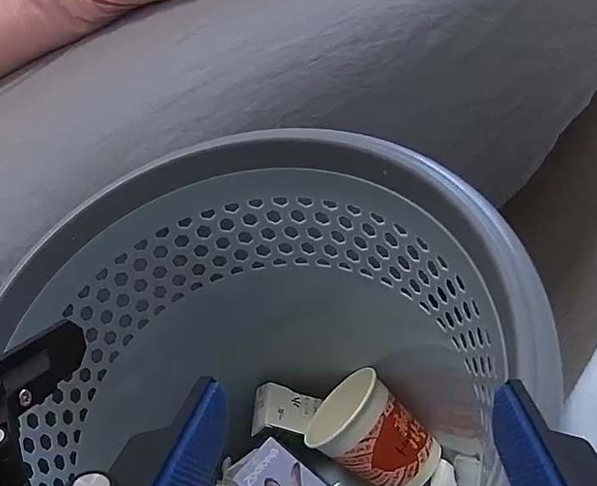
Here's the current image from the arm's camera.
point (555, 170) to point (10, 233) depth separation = 56.2 cm
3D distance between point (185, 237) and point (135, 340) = 7.5 cm
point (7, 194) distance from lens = 30.0 cm
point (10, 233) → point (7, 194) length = 3.9 cm
